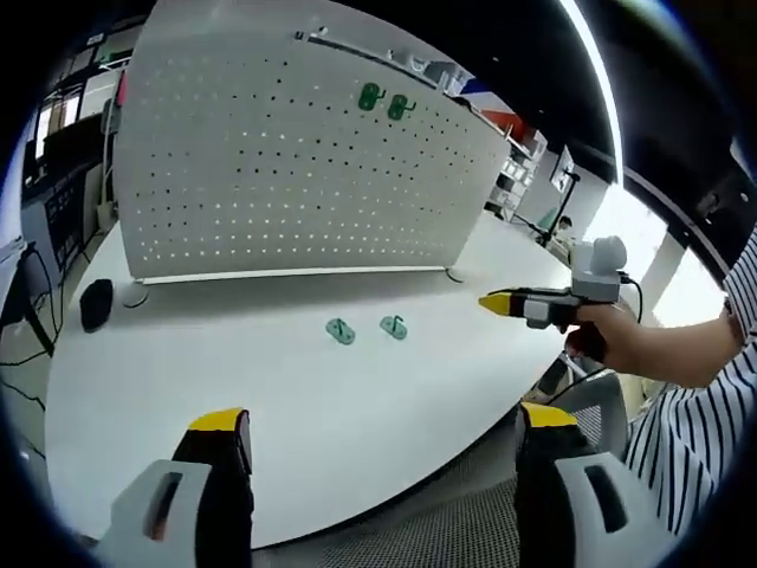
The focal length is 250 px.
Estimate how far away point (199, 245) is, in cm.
29.9
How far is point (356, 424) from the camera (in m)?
0.255
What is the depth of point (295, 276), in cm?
42.6
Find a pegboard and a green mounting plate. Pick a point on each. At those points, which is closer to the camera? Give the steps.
Pegboard: at (253, 166), depth ~ 27.3 cm
Green mounting plate: at (337, 328), depth ~ 34.8 cm
Compare the depths: 27.3 < 34.8
Closer to the camera: pegboard
